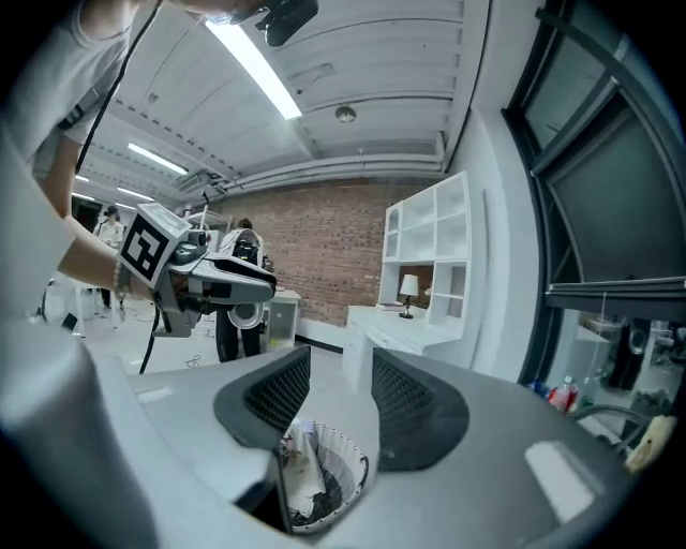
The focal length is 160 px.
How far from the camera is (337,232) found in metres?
2.233

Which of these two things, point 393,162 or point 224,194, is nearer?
point 393,162

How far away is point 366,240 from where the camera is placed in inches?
82.31

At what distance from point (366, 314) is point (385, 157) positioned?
1.775 meters

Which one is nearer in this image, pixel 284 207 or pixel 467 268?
pixel 467 268

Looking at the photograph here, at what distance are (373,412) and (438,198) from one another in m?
1.776

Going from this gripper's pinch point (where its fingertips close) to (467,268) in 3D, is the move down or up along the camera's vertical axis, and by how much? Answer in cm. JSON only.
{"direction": "up", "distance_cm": 5.0}

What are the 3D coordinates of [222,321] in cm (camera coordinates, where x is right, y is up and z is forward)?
(-106.4, -49.1, 128.2)

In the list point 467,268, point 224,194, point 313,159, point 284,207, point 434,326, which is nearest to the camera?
point 467,268

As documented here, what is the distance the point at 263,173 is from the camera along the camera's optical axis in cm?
230.5

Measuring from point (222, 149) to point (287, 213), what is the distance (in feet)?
5.639

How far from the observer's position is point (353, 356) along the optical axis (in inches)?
54.24

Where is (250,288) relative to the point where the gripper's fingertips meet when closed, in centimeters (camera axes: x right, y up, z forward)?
(-9.8, 2.8, 7.5)

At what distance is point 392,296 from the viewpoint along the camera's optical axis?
1.787 meters

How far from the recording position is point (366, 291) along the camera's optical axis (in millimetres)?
2036

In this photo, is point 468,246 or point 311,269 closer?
point 468,246

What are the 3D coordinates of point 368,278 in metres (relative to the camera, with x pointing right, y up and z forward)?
(0.388, -0.129, 2.041)

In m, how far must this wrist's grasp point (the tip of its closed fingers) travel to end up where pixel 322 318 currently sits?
2.210

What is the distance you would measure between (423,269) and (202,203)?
548.4 cm

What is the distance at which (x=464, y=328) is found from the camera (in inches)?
32.47

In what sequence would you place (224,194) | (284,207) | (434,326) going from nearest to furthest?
(434,326)
(284,207)
(224,194)

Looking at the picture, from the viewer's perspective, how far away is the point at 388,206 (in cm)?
202.5

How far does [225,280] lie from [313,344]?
7.491 feet

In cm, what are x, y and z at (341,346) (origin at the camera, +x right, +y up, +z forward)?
(5.0, -105.3, 204.3)

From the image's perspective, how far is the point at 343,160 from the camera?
6.039 feet

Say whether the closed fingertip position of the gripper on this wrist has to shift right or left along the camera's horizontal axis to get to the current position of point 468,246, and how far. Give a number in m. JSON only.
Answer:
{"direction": "right", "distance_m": 0.839}

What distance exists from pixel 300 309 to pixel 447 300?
1.891m
